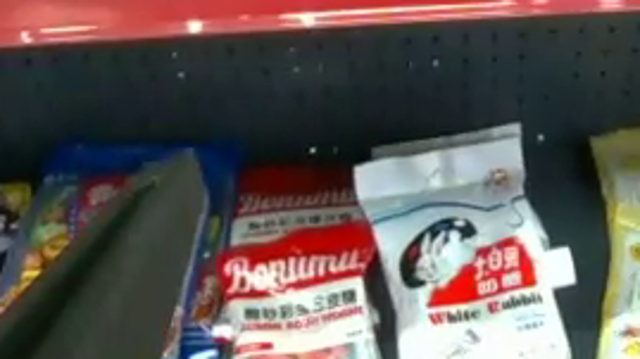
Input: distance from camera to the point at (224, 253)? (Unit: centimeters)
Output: Somewhere near 63.9 centimeters.
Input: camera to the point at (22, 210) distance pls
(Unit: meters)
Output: That's 0.725 meters.
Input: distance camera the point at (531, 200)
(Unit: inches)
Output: Its depth is about 26.6 inches.
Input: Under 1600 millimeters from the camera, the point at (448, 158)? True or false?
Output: true
